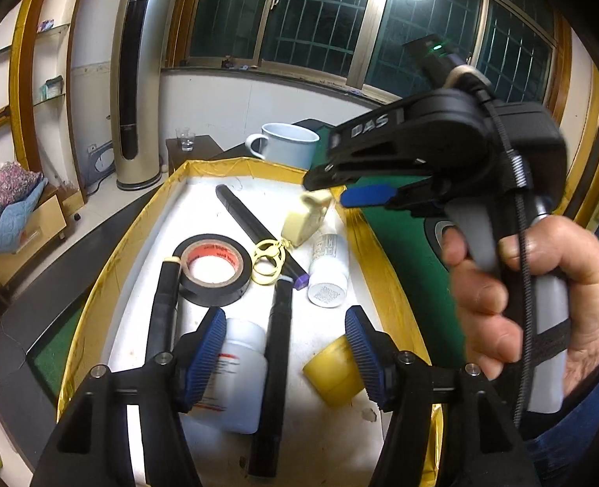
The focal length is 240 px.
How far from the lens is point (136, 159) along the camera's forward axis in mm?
1281

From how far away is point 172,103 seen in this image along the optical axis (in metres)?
1.344

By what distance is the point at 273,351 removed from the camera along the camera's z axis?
128 mm

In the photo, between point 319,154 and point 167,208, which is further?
point 319,154

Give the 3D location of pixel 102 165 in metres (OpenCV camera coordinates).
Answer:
(-1.490, -0.614, 1.312)

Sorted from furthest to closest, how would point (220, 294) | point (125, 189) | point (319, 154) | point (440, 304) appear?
point (125, 189) → point (319, 154) → point (440, 304) → point (220, 294)

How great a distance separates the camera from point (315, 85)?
1.124 m

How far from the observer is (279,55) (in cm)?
121.7

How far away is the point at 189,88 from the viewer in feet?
4.132

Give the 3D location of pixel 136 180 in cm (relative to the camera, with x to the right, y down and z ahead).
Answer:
(-113.0, -45.4, 137.0)

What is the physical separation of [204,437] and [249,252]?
0.467ft

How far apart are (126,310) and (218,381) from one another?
0.278ft

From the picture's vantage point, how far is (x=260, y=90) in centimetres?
120.3

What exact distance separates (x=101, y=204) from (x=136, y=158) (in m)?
0.400

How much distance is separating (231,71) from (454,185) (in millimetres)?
1551

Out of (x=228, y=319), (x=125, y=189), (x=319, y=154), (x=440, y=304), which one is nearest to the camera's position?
(x=228, y=319)

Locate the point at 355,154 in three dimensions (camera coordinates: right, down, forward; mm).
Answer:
(26, -40, 102)

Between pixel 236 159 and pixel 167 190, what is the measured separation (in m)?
0.077

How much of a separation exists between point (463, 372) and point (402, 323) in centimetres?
7.7

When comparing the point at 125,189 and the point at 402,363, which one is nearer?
the point at 402,363

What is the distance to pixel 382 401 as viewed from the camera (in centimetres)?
6.4

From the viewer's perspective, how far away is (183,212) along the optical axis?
0.675ft

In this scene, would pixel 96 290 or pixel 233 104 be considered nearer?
pixel 96 290
